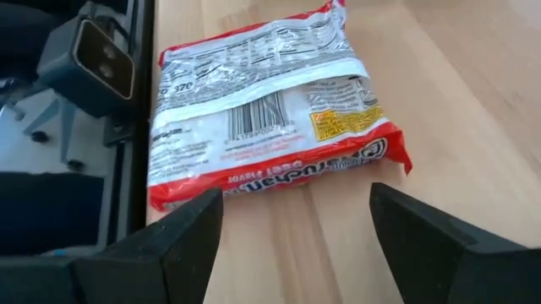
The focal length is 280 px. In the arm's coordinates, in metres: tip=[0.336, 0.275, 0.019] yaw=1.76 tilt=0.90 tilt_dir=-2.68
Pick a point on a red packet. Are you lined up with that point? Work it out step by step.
Red packet: at (266, 114)
Spot straight below the gripper: (305, 210)
Error right in the image ~ -0.012 m
Error up in the image ~ 0.042 m
Image right, in the arm's axes = (cos(yaw), sin(yaw)) = (cos(1.76), sin(1.76)) = (-0.188, 0.982)
Image up, in the arm's axes = (-sin(yaw), cos(yaw)) = (-0.982, -0.188)
Move = error right * image right + error up * image up = -0.012 * (-0.188, 0.982) + 0.042 * (-0.982, -0.188) = (-0.039, -0.020) m
New position = tip + move = (0.336, 0.275) + (-0.039, -0.020) = (0.297, 0.255) m
Length of the move = sqrt((-0.039)**2 + (-0.020)**2) = 0.044 m
Lined up (within 0.02 m)? 0.044 >= 0.02, so no
